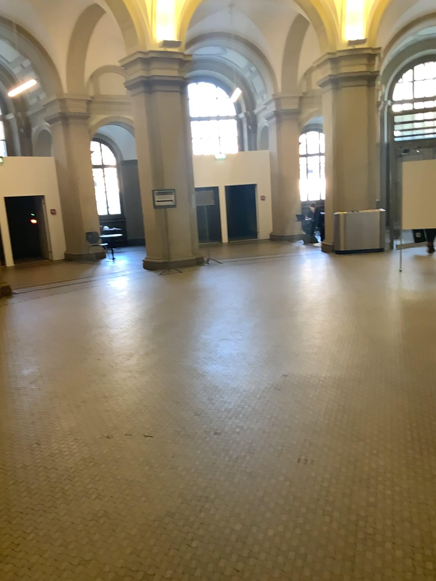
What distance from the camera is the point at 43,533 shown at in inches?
90.5

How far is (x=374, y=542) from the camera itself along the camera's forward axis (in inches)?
83.0

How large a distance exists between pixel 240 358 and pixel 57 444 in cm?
196

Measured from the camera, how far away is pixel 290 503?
7.89 ft

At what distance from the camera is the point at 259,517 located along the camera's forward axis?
2.32 metres

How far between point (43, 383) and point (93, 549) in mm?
2290

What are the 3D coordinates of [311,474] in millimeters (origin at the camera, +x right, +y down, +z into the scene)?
(516, 1044, 2645)

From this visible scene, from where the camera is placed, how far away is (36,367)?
4625 millimetres

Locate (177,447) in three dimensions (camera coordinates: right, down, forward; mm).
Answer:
(-250, 1020, 3016)

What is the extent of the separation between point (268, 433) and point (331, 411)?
55 centimetres

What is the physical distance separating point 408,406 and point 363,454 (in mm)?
745

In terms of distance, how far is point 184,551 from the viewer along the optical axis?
214cm

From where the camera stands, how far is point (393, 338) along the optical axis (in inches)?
189

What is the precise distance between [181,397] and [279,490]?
1.42m

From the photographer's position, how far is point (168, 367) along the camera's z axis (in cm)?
447

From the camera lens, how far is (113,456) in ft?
9.66

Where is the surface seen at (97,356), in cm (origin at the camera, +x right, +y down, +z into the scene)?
(-121, 73, 488)
